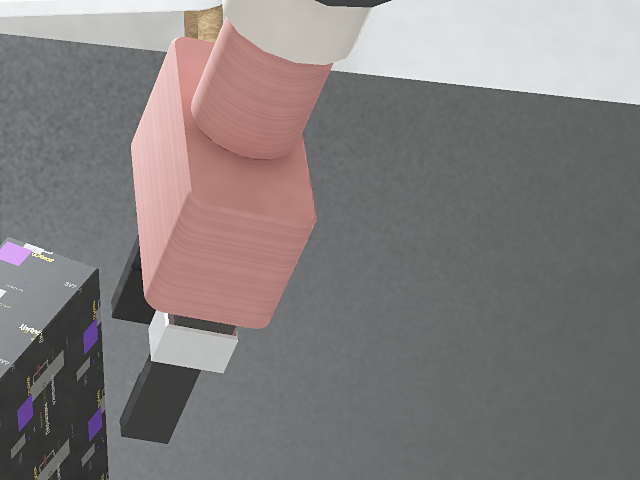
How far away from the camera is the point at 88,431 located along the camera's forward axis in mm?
1345

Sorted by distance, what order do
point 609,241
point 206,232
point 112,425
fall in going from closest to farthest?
point 206,232 < point 112,425 < point 609,241

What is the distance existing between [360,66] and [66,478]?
6.685 ft

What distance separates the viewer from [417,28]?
3.403 metres

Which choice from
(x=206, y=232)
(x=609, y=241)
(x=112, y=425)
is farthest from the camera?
(x=609, y=241)

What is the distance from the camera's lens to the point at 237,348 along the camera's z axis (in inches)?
61.73

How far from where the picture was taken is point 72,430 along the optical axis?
4.347 ft

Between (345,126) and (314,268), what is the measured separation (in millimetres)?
157

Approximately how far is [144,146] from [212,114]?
0.220ft

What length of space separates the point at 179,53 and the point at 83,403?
0.401m

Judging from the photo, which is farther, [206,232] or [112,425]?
[112,425]

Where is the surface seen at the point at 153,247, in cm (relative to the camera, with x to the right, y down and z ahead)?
(-6.4, 0.3, 93.9)

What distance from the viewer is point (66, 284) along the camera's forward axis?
1279mm

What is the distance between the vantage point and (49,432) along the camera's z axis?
129.8 centimetres

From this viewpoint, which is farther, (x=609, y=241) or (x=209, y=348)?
(x=609, y=241)

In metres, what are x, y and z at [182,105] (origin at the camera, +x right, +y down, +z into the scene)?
(-0.053, -0.052, 0.943)

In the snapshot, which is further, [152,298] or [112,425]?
[112,425]

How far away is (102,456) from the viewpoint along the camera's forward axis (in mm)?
1375

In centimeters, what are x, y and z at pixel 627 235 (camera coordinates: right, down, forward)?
(21.0, -0.3, 166.3)

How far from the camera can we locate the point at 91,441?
4.441 ft

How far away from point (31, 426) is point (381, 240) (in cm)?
43.5

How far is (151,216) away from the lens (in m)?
0.951

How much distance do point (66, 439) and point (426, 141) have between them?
1.641ft
